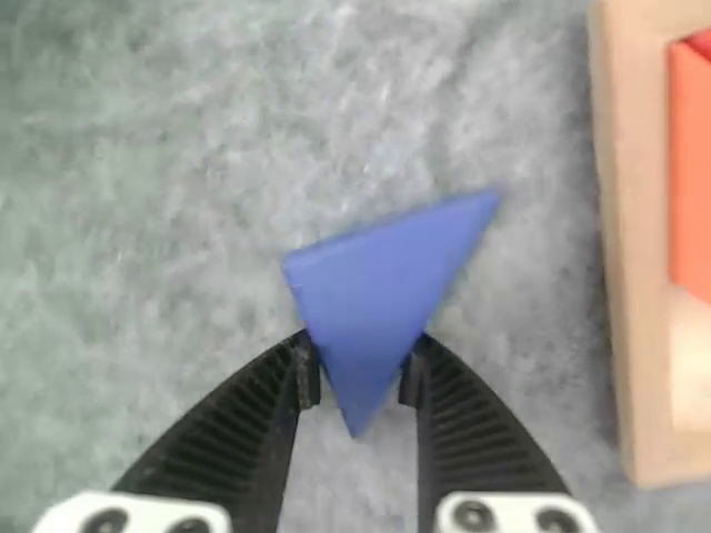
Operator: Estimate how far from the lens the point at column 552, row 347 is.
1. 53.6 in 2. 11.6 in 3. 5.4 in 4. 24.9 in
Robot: 3
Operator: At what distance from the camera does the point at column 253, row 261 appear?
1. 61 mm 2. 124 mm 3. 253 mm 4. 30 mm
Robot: 2
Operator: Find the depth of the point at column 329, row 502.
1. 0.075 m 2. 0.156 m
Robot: 2
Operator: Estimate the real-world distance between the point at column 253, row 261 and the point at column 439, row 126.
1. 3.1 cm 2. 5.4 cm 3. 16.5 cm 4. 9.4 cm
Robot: 2
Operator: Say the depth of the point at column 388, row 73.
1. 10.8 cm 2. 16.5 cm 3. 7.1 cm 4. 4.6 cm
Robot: 1
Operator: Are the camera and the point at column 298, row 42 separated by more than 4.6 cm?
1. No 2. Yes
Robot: 2
